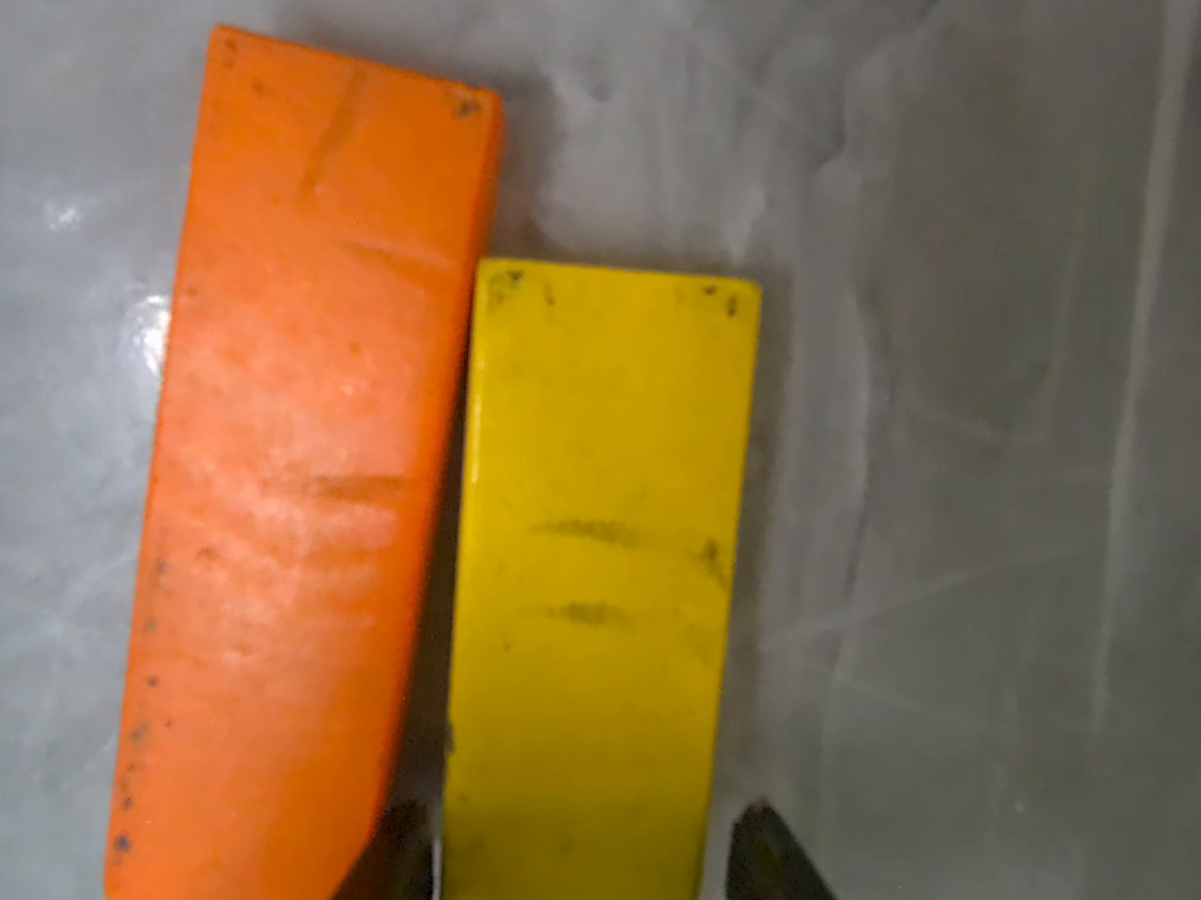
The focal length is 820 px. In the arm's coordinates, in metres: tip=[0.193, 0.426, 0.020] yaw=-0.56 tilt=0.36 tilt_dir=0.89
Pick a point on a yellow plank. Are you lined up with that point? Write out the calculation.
Yellow plank: pixel (598, 480)
Where the gripper would land: (579, 852)
Gap right in the image ~ 0.002 m
Gap up in the image ~ 0.042 m
Image right, in the arm's axes = (cos(yaw), sin(yaw)) = (cos(-0.56), sin(-0.56)) = (0.847, -0.531)
Image up, in the arm's axes = (-sin(yaw), cos(yaw)) = (0.531, 0.847)
Move = gap right * image right + gap up * image up = 0.002 * (0.847, -0.531) + 0.042 * (0.531, 0.847) = (0.024, 0.035) m
New position = tip + move = (0.193, 0.426) + (0.024, 0.035) = (0.217, 0.461) m
Length of the move = sqrt(0.024**2 + 0.035**2) = 0.042 m
Lined up (within 0.02 m)? 0.042 >= 0.02, so no
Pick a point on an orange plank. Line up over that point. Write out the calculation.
Orange plank: pixel (299, 480)
Where the gripper would land: (579, 852)
Gap right in the image ~ -0.029 m
Gap up in the image ~ 0.042 m
Image right, in the arm's axes = (cos(yaw), sin(yaw)) = (cos(-0.56), sin(-0.56)) = (0.847, -0.531)
Image up, in the arm's axes = (-sin(yaw), cos(yaw)) = (0.531, 0.847)
Move = gap right * image right + gap up * image up = -0.029 * (0.847, -0.531) + 0.042 * (0.531, 0.847) = (-0.002, 0.051) m
New position = tip + move = (0.193, 0.426) + (-0.002, 0.051) = (0.191, 0.477) m
Length of the move = sqrt((-0.002)**2 + 0.051**2) = 0.051 m
Already lined up (within 0.02 m)? 0.051 >= 0.02, so no
